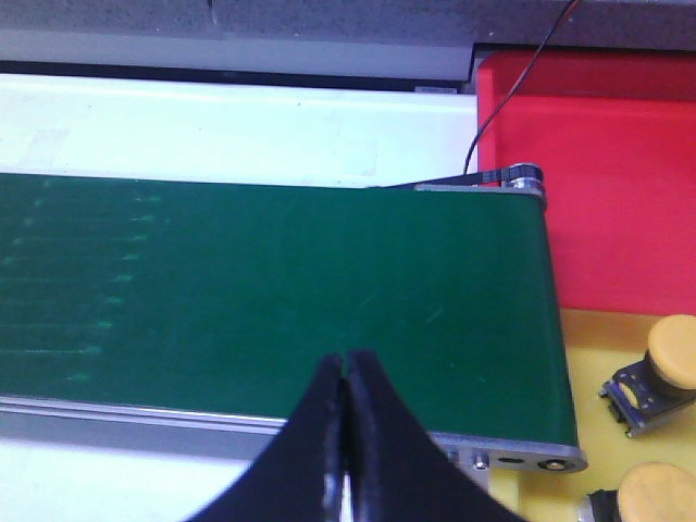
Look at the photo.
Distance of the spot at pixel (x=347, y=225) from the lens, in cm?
~31.6cm.

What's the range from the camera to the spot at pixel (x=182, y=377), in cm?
~26.5cm.

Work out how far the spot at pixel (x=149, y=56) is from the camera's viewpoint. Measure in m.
~0.511m.

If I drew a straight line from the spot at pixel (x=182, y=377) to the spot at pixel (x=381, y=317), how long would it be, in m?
~0.104m.

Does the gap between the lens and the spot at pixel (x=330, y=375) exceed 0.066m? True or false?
True.

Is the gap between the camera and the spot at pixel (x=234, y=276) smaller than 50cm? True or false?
True.

